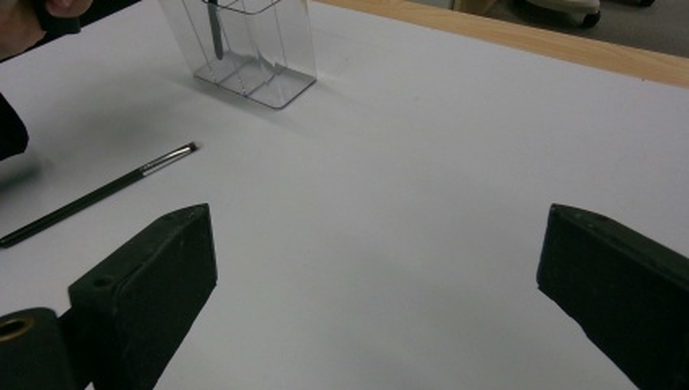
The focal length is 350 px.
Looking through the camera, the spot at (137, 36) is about 43 cm away.
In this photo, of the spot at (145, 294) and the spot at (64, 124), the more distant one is the spot at (64, 124).
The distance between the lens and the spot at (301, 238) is 23 cm.
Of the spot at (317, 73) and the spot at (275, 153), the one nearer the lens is the spot at (275, 153).
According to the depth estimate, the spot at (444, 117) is 29 cm from the camera.
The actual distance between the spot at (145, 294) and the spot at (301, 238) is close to 17 cm.
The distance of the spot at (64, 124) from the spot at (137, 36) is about 17 cm.
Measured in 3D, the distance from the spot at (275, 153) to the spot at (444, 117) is 14 cm.
